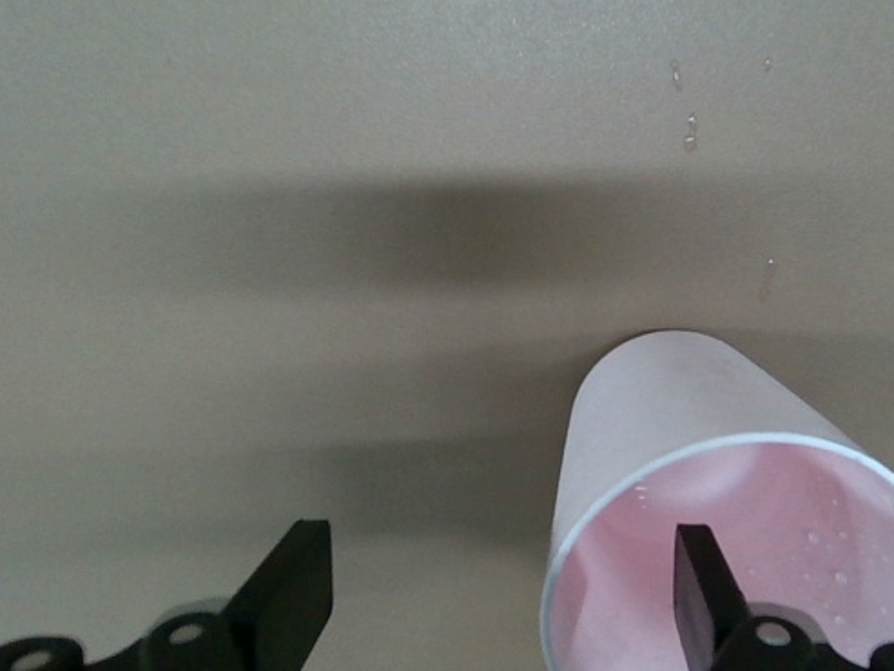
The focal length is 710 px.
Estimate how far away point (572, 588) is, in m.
0.15
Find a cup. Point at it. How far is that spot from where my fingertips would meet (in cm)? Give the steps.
Where the fingertips would meet: pixel (503, 549), depth ≈ 16.4 cm
Cup: pixel (684, 434), depth ≈ 13.1 cm
Forward = object depth - fingertip depth = 13.1 - 16.4 = -3.3 cm
Right of the fingertips ≈ 3.6 cm
Down from the fingertips ≈ -3.4 cm
Straight-line distance = √(forward² + right² + down²) = √((-3.3)² + 3.6² + (-3.4)²) = 6.0 cm
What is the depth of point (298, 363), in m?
0.20
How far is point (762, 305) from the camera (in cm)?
19.9
